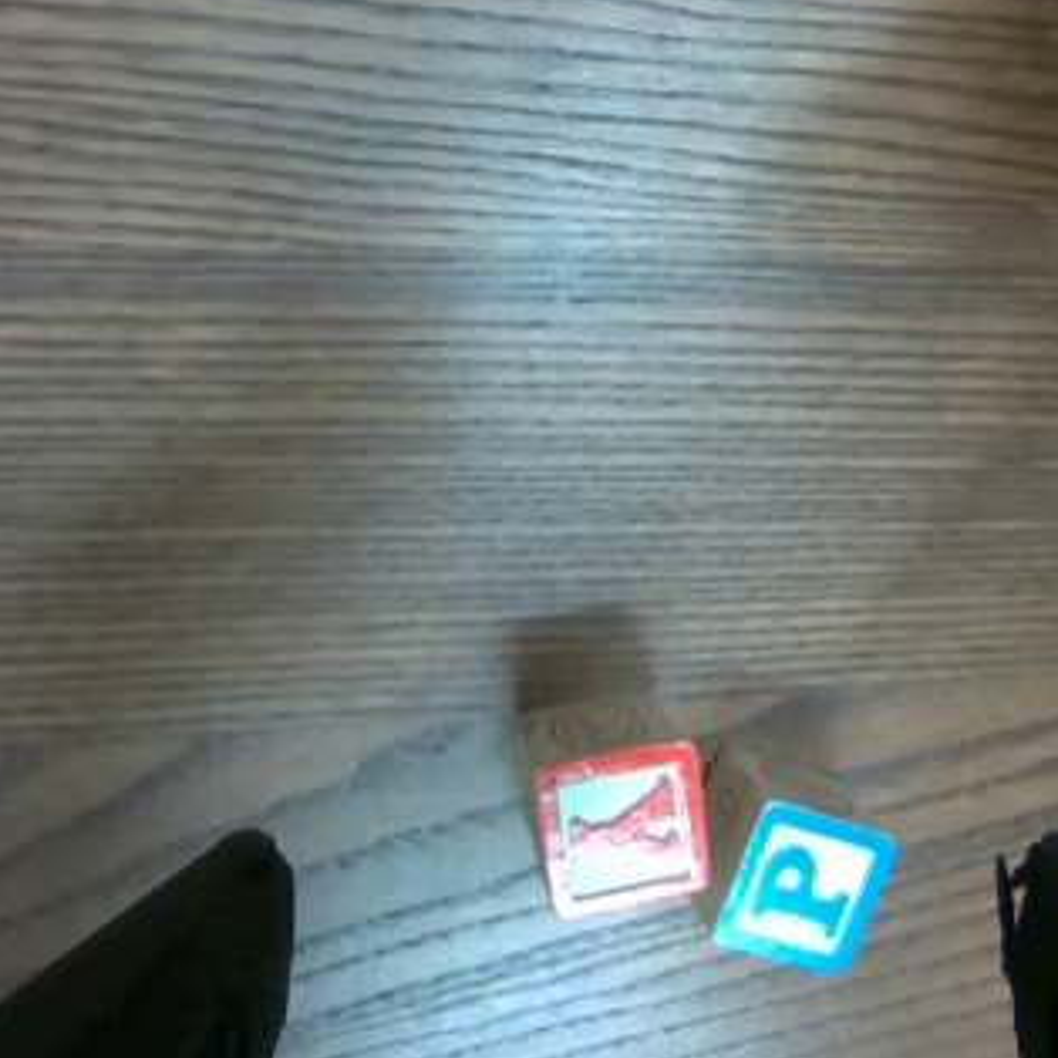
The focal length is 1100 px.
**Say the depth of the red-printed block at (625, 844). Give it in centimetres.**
It's about 19.9 cm away.

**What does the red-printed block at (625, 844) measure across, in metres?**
About 0.029 m, judging by the image.

